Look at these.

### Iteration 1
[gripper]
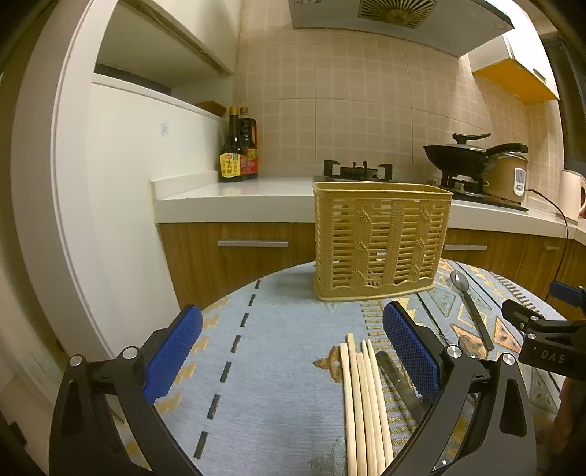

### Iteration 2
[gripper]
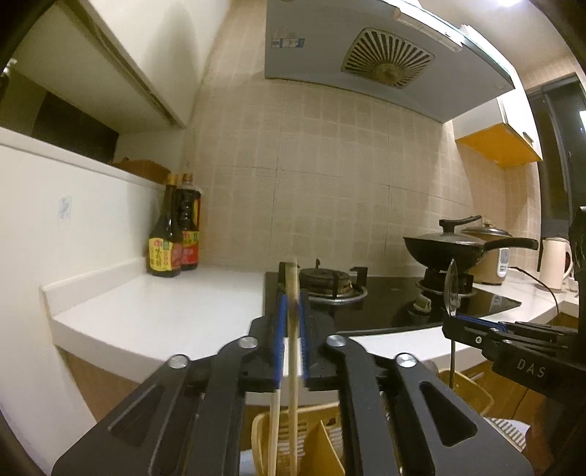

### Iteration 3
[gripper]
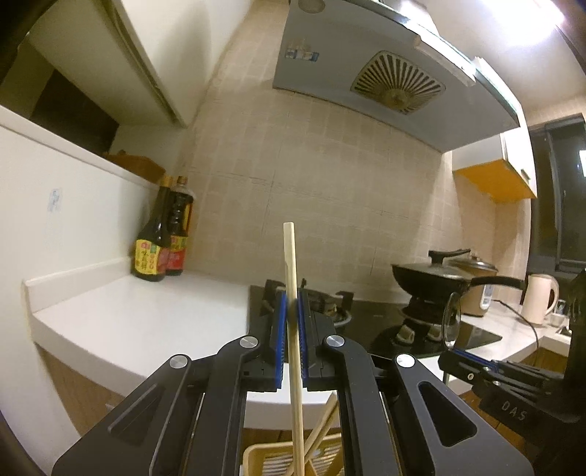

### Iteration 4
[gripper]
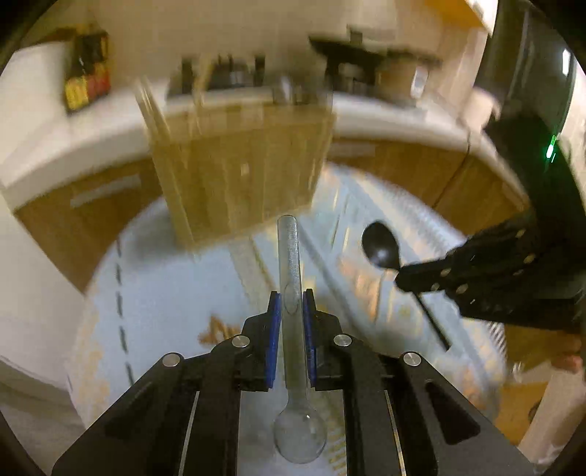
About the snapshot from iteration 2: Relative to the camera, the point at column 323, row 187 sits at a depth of 79.3 centimeters.
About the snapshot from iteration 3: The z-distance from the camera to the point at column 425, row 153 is 89.0 centimeters.
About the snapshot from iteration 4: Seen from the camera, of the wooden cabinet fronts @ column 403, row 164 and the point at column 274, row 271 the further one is the wooden cabinet fronts @ column 403, row 164.
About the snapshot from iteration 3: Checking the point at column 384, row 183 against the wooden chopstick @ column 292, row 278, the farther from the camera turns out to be the point at column 384, row 183.
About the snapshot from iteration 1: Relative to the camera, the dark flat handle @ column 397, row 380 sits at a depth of 16.2 centimeters.
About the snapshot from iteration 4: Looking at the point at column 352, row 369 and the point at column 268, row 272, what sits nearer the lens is the point at column 352, row 369.
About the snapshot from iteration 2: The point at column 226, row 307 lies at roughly 38.8 centimeters from the camera.
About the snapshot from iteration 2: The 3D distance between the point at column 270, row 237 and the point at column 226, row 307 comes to 42.1 centimeters.
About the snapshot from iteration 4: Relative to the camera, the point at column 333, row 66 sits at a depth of 55.3 centimeters.
